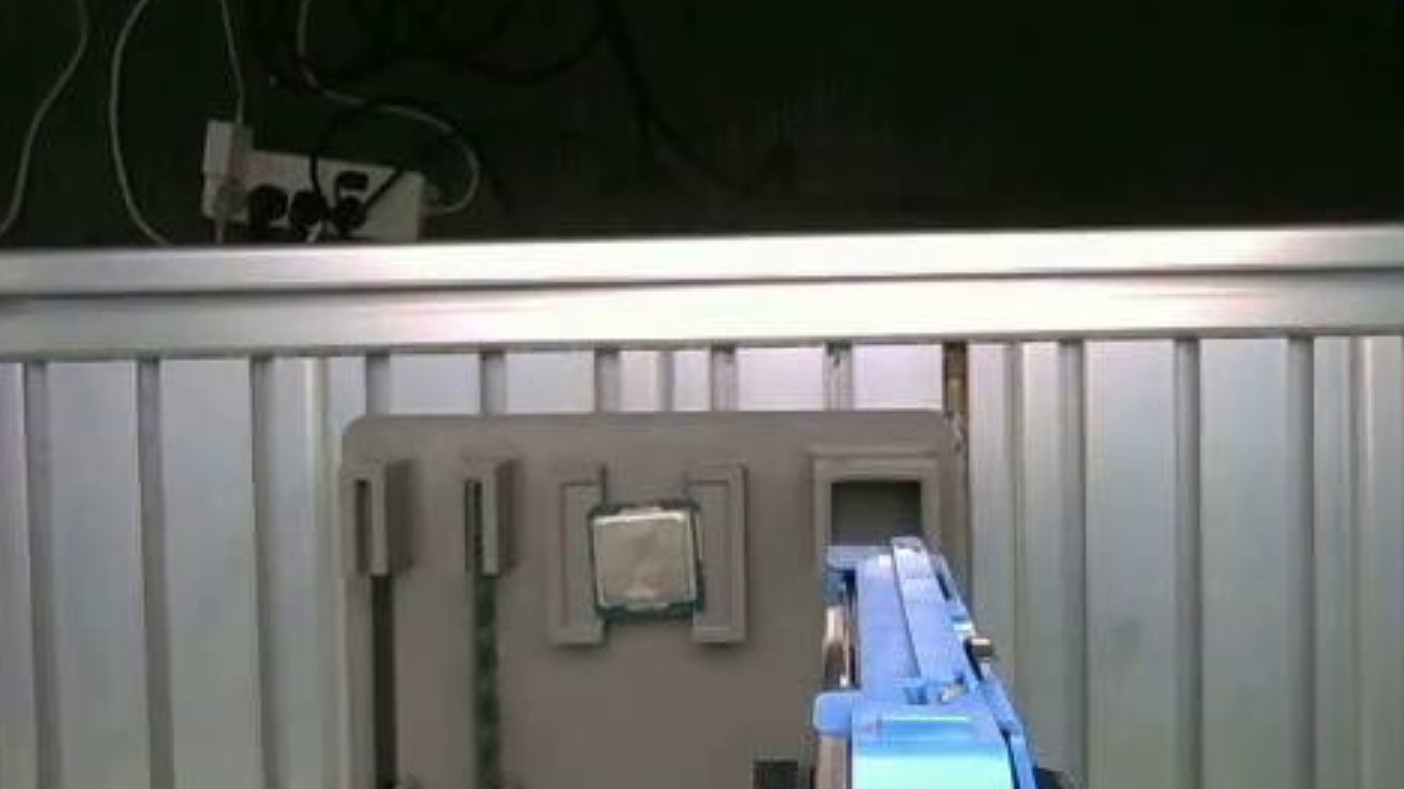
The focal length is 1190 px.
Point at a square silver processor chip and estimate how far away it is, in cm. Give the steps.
Position in the image: (643, 547)
Opposite edges: (592, 559), (700, 559)
Apparent span = 700 - 592 = 108 px
Real span ~ 3.6 cm
Distance = focal length * real span / apparent span = 1190 * 3.6 / 108 = 39.7 cm
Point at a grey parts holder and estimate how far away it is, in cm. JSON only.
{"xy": [589, 616], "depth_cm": 39.3}
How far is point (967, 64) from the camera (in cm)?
124.1
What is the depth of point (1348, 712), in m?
0.413
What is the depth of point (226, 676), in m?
0.410
